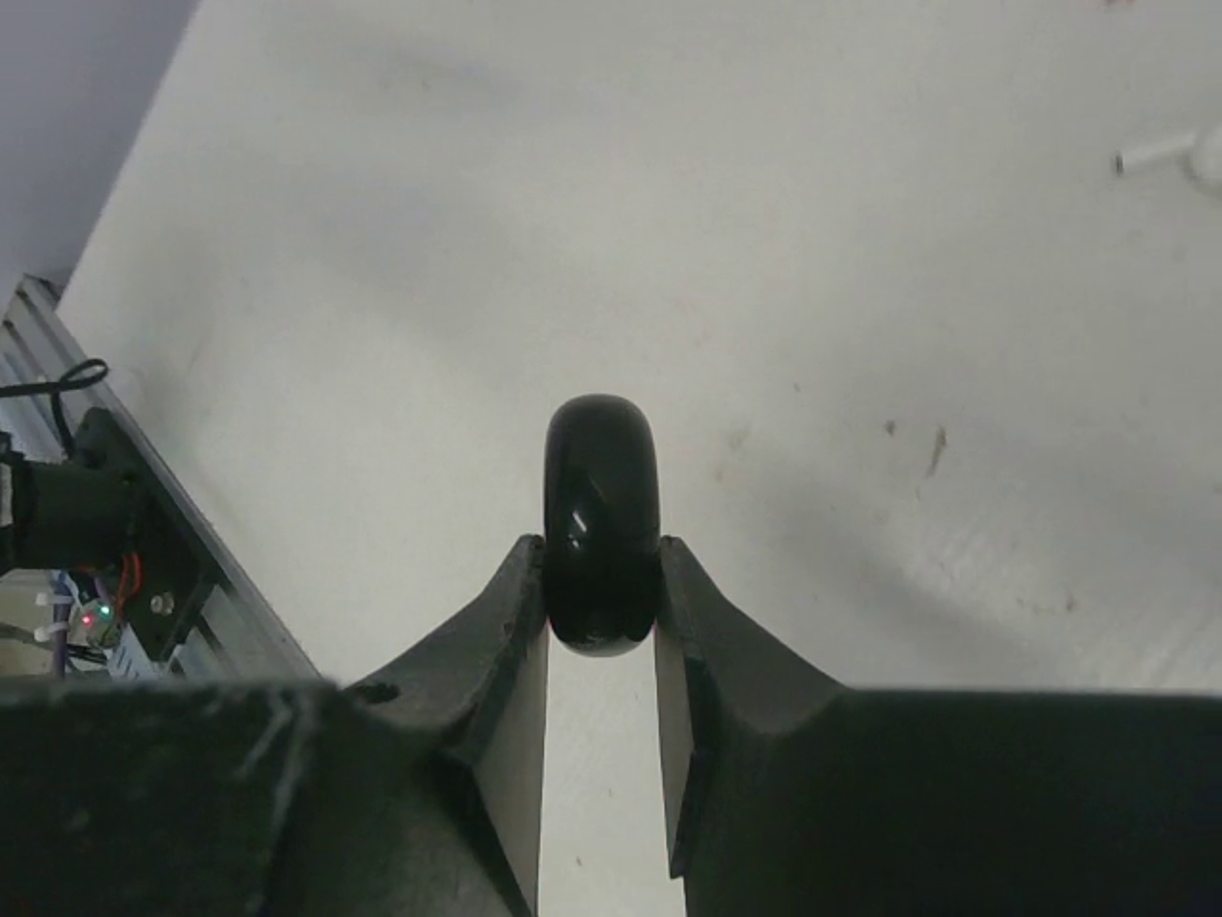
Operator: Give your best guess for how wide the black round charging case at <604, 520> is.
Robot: roughly 1.9 cm
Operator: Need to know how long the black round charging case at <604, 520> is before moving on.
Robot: roughly 4.7 cm
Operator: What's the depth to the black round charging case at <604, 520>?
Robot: roughly 12.3 cm
